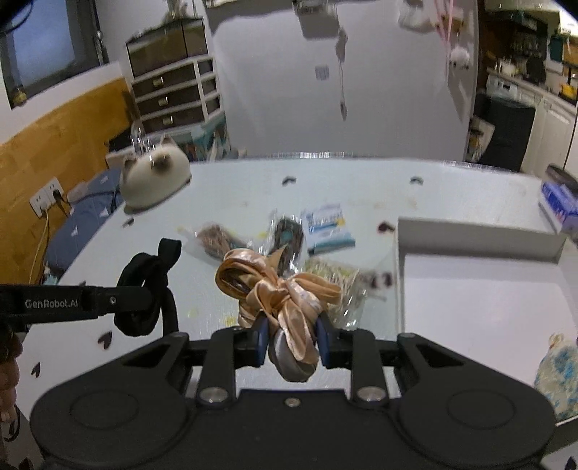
depth of the point at (505, 152)
Approximately 100 centimetres.
depth of the point at (321, 48)
Approximately 88 centimetres.
depth of the point at (241, 193)
Approximately 52 centimetres.
depth of the point at (367, 328)
Approximately 29 centimetres.
